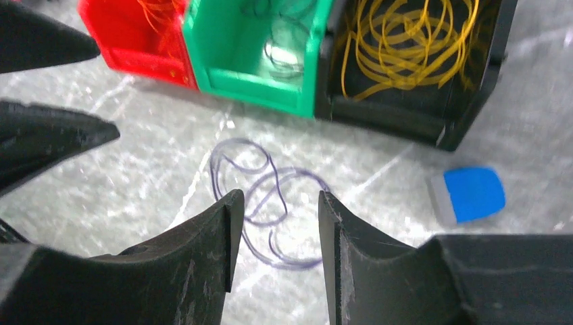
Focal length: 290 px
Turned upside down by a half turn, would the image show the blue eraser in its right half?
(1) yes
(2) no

2

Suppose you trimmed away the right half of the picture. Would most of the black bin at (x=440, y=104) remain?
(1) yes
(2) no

2

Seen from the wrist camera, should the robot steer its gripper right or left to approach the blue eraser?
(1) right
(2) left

1

